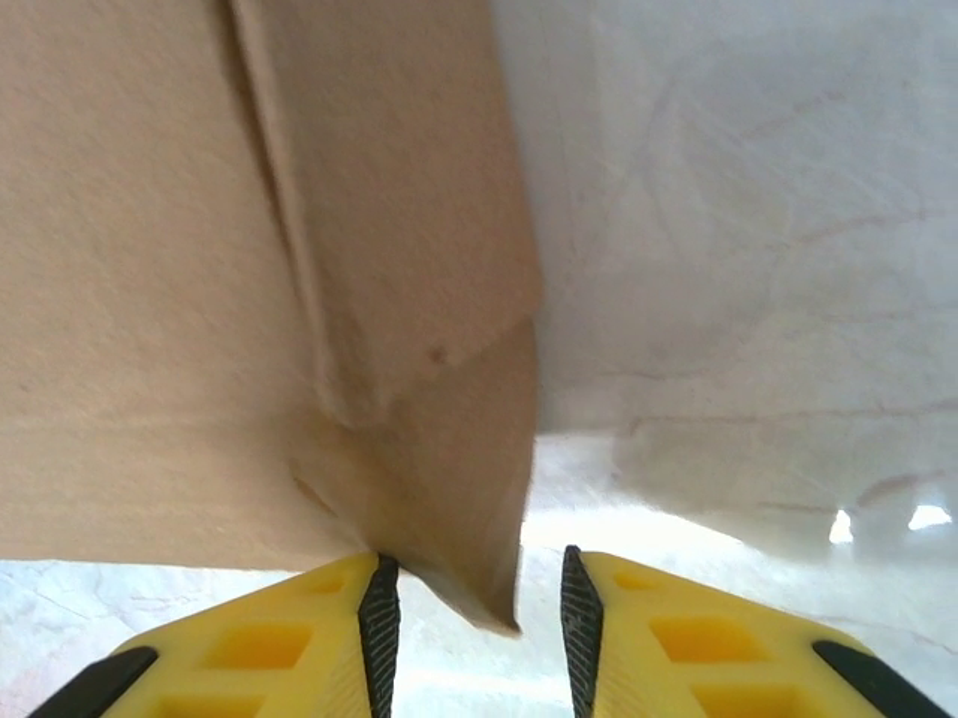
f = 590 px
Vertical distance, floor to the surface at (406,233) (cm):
3.6
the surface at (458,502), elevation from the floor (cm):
3.0
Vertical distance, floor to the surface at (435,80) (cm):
2.5
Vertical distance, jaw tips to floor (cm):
2.5
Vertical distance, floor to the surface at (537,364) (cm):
0.0
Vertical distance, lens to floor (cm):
9.3
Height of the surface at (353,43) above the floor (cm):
3.9
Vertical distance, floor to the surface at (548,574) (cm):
0.0
